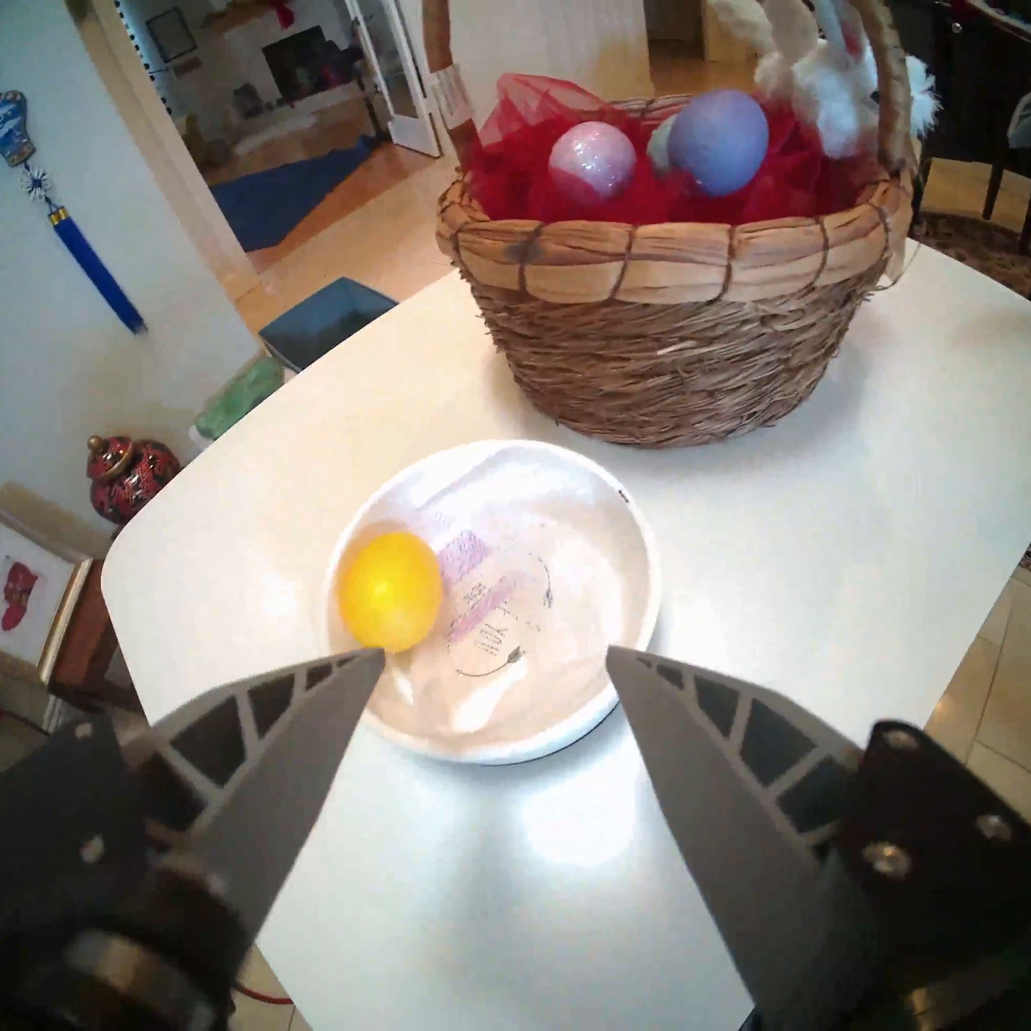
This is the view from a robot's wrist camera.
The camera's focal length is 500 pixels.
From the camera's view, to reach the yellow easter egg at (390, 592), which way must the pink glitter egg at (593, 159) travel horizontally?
left
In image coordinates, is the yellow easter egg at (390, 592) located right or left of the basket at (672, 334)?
left
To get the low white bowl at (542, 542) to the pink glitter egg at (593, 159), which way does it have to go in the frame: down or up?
up
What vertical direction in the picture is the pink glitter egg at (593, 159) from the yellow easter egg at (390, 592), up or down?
up
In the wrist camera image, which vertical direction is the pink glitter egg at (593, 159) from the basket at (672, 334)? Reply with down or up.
up
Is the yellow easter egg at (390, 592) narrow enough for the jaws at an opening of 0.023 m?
no
